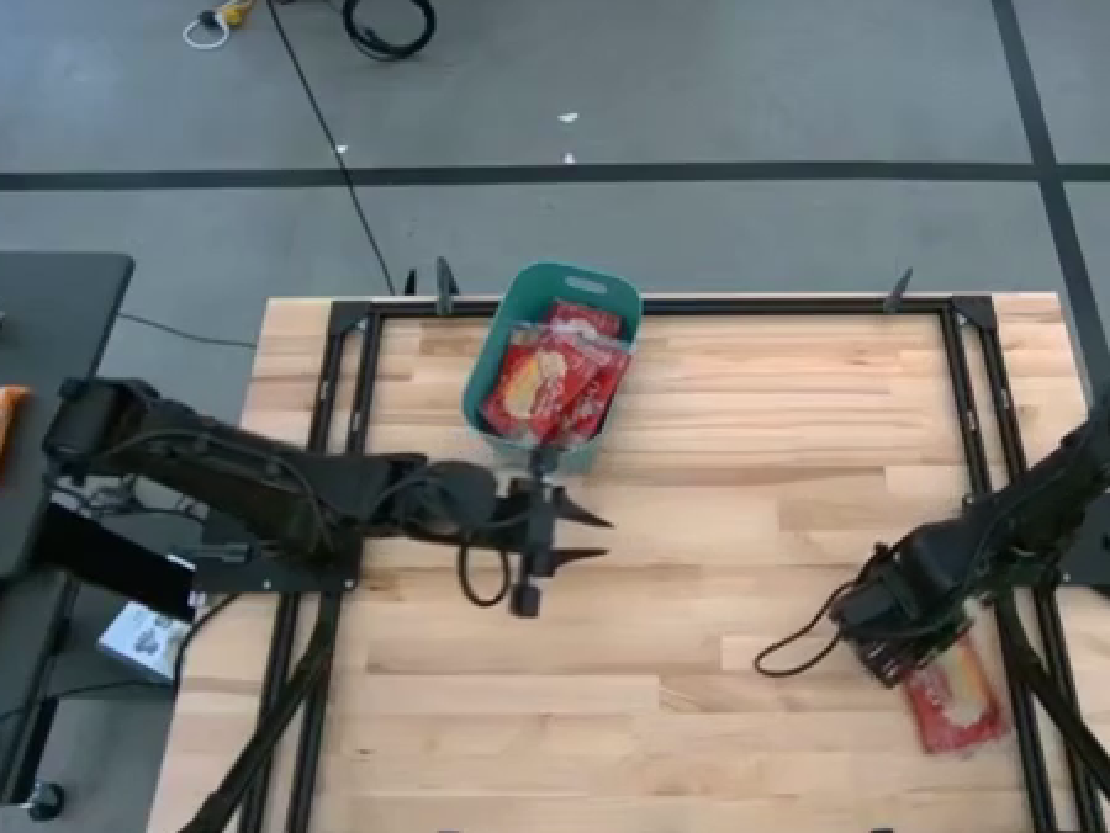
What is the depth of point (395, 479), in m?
0.759
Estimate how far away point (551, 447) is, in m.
0.812
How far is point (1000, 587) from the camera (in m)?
0.909
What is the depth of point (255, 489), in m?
0.857
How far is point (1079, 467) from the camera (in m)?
0.679
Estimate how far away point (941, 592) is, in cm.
76.1
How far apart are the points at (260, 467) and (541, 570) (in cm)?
28.0
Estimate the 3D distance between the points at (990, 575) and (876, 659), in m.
0.167
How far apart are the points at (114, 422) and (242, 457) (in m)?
0.121
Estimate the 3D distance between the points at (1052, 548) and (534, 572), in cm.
59.2
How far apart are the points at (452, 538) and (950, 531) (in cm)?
48.5
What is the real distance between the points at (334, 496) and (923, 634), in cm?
64.8
